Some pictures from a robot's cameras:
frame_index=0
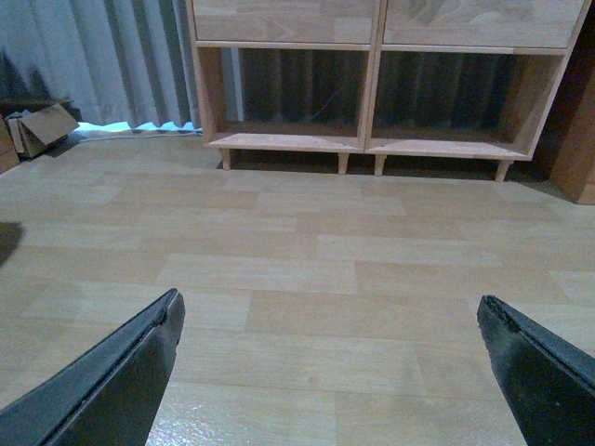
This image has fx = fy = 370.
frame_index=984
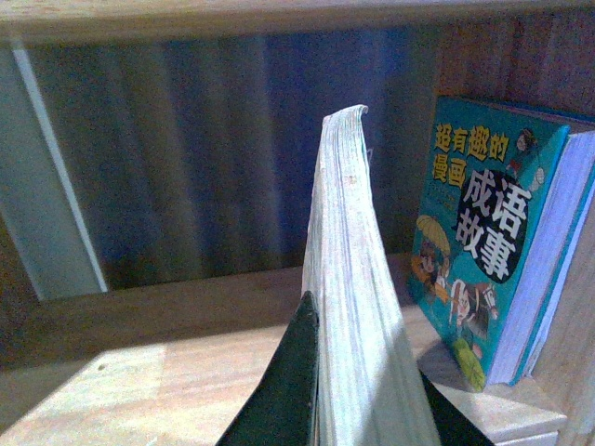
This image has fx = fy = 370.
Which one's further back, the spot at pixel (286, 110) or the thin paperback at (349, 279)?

the spot at pixel (286, 110)

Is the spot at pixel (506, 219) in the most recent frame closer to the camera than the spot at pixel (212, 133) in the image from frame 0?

yes

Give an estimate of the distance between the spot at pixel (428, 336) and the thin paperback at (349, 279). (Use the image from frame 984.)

38.2 centimetres

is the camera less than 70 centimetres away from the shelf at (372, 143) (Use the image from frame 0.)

no

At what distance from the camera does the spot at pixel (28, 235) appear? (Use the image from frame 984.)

56.9 centimetres

